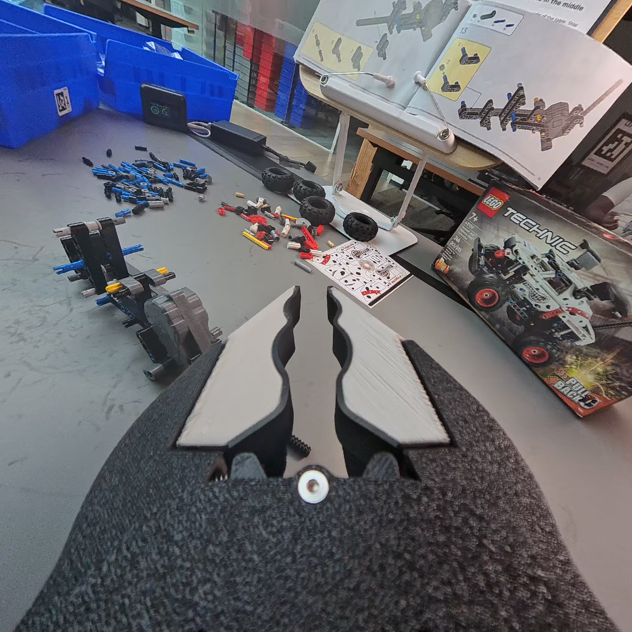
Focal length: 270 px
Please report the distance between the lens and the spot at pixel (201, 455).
6.1 cm
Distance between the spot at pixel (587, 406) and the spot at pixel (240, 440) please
36.4 cm
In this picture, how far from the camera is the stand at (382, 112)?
34.1 cm
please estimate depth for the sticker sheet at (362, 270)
36.4 cm
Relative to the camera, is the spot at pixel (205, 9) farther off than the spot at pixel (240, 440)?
Yes
